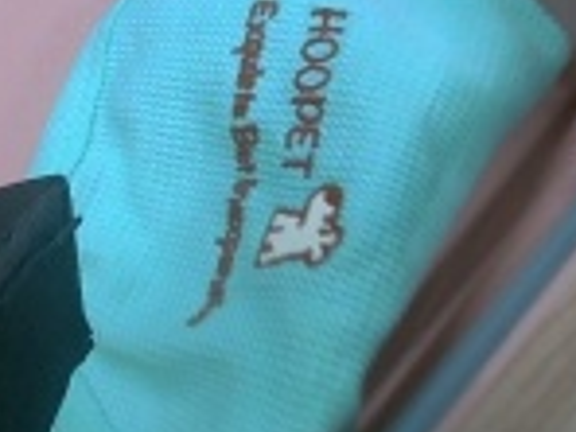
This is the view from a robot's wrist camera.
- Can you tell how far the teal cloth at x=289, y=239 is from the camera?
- 20 centimetres.
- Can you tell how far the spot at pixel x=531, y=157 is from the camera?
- 24 centimetres.
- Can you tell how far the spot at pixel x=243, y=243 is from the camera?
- 21 centimetres.
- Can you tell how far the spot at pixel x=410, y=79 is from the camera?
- 20 centimetres.
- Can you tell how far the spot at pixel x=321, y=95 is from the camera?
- 21 centimetres.
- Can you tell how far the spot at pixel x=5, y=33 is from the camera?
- 30 centimetres.
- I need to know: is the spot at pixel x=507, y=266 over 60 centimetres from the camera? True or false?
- False.
